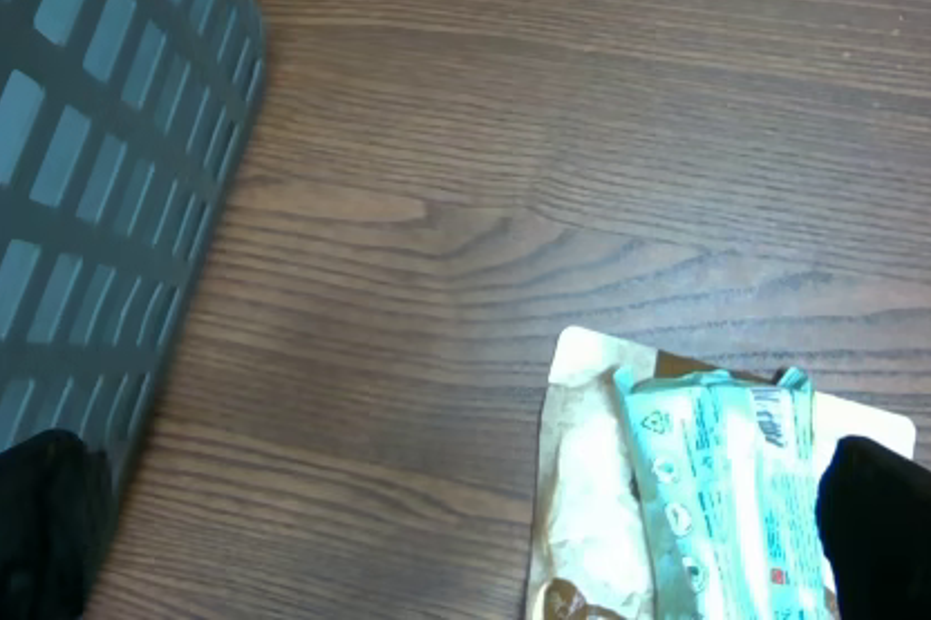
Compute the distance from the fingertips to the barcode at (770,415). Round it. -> About 24 centimetres from the barcode at (770,415).
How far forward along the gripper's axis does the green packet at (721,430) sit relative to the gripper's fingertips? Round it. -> Looks like 15 centimetres.
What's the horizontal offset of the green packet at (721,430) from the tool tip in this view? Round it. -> That's 11 centimetres right.
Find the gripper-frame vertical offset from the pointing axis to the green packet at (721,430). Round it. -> Shift 13 centimetres down.
